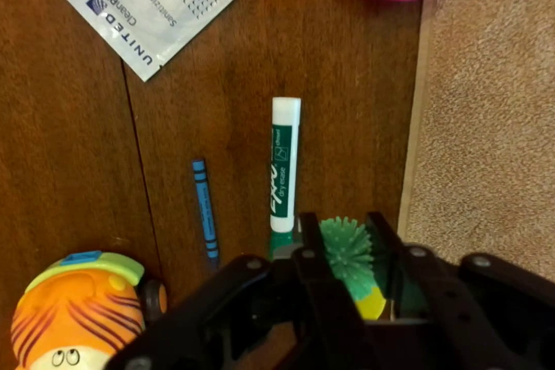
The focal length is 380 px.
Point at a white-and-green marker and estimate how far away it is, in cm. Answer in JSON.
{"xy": [284, 169], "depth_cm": 25.3}
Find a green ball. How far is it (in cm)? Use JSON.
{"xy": [347, 252], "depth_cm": 16.6}
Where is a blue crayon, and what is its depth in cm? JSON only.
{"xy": [205, 207], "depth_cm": 26.4}
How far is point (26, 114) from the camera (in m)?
0.243
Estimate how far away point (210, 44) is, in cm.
24.2
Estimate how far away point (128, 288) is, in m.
0.248
